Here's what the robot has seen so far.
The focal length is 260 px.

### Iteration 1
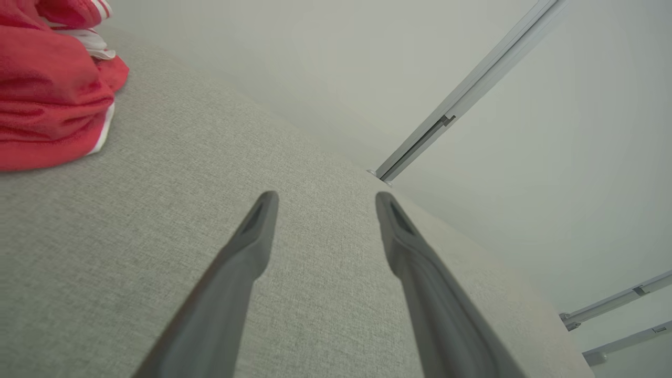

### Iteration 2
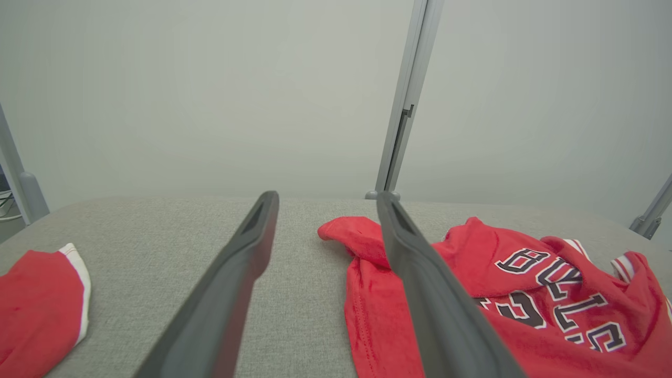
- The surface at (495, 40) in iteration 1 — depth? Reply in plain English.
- The surface at (495, 40) in iteration 1 sits about 0.575 meters away.
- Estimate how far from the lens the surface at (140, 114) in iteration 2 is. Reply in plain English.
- Estimated at 0.628 meters.
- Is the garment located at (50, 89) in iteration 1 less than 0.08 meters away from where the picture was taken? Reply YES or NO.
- NO.
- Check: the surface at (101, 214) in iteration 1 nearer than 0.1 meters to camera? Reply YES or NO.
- NO.
